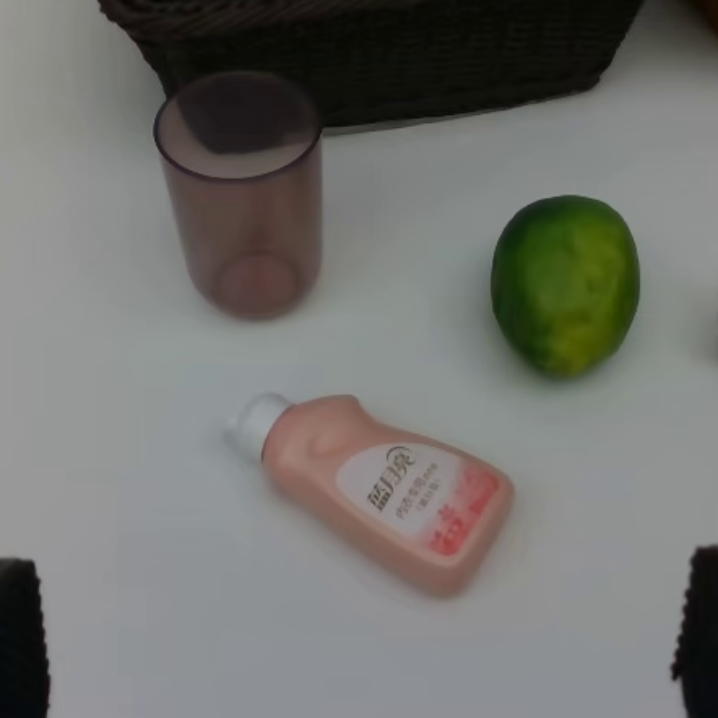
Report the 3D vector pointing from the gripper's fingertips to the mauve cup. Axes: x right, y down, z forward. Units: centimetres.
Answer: -4.5, -12.3, 31.0
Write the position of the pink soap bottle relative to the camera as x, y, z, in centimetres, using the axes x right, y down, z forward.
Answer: 2.9, 5.9, 37.4
